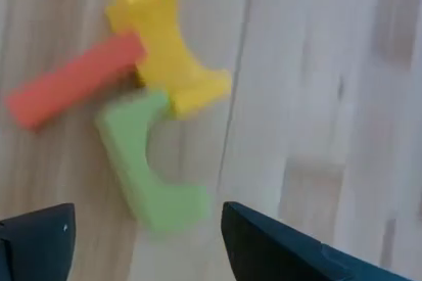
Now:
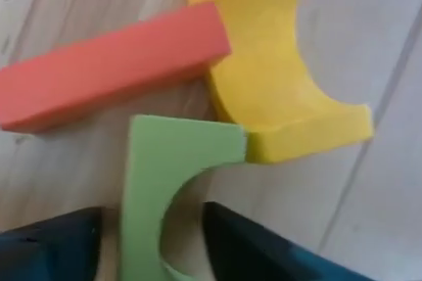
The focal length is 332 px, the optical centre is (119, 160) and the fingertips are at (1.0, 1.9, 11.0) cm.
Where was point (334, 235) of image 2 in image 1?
[226, 161]
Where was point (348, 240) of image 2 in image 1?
[235, 162]
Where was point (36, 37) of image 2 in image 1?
[12, 63]
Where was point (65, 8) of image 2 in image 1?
[28, 39]
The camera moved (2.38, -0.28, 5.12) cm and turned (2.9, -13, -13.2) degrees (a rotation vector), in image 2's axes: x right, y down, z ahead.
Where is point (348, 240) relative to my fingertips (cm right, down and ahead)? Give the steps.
Match in image 1: (235, 162)
Lens distortion: too large to triangulate
Estimated depth ≈ 11.2 cm
Right of the camera = (x − centre x) × depth / focal length = (348 − 119) × 11.2 / 332 = 7.7 cm
Down from the camera = (y − centre y) × depth / focal length = (240 − 160) × 11.2 / 332 = 2.7 cm
From the fingertips = (right, down, depth) − fingertips = (7.7, 2.7, 11.2) − (1.0, 1.9, 11.0) = (6.7, 0.8, 0.2) cm
Between the fingers? no
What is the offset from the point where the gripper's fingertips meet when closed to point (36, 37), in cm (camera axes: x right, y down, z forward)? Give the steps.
Match in image 1: (12, 63)
Lens distortion: small
Without the rotation = (12, 63) rotated by (-2.9, 13, 13.2) degrees = (112, 72)
Disparity in x = 112 − 36 = 76 px
Pixels from centre = 112 − 119 = -7 px
Depth = (focal length × move right − pixels from centre × move ahead) / disparity = (332 × 2.38 − (-7) × 5.12) / 76 = (790.16 − (-35.84)) / 76 = 826 / 76 = 10.9 cm
Right of the camera = (x − centre x) × depth / focal length = (36 − 119) × 10.9 / 332 = -2.7 cm
Down from the camera = (y − centre y) × depth / focal length = (37 − 160) × 10.9 / 332 = -4.0 cm
From the fingertips = (right, down, depth) − fingertips = (-2.7, -4.0, 10.9) − (1.0, 1.9, 11.0) = (-3.7, -5.9, -0.1) cm
Between the fingers? no
